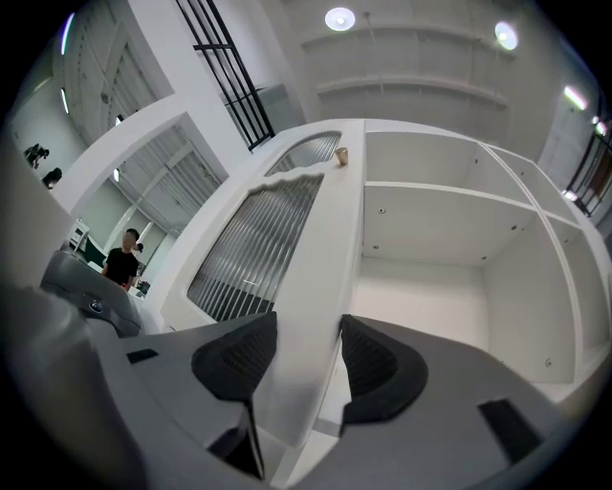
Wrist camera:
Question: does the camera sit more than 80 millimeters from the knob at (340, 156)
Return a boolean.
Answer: true

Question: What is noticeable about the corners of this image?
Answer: The corners are dark because the wide, fisheye-style view is round.

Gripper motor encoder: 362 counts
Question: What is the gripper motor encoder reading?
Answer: The gripper motor encoder reads 362 counts.

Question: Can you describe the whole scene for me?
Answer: A grey gripper with black-padded fingers is in front of a white cabinet that has a door with a ribbed, see-through panel and a small wooden knob. Behind it is a bright indoor space with white walls and ceiling lights, and a person in a dark top is in the background on the left.

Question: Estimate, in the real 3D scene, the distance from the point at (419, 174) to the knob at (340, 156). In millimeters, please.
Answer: 480

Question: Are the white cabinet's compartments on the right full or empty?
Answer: The compartments that can be seen look empty.

